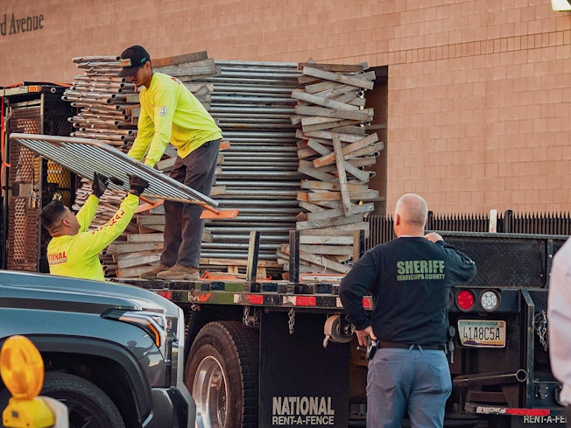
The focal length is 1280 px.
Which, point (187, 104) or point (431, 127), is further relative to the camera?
point (431, 127)

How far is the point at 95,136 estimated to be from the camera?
12806 millimetres

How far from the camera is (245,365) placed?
915 cm

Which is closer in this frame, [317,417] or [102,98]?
[317,417]

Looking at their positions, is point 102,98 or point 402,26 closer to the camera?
point 102,98

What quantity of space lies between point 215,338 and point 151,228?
370cm

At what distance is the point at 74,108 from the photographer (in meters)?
13.4

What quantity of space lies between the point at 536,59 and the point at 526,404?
50.9 ft

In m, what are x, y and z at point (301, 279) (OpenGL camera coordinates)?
(0.13, -0.52, -10.12)

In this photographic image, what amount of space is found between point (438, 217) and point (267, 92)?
10.2m

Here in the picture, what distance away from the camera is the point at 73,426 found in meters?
7.16

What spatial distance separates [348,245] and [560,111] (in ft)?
31.9

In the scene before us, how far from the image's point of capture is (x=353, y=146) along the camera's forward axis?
14.1 m

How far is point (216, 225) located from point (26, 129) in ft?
7.29

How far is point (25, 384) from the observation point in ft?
15.2

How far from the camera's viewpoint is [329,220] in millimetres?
13893

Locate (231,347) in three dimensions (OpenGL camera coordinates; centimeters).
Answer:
(-39, -97, -929)

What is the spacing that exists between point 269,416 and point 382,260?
75.5 inches

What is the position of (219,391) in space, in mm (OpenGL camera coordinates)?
(-499, -1343, -9661)

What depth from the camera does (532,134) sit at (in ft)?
74.4

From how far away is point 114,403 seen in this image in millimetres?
7467

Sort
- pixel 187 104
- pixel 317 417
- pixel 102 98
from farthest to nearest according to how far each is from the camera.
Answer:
pixel 102 98 → pixel 187 104 → pixel 317 417

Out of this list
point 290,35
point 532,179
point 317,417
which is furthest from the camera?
point 290,35
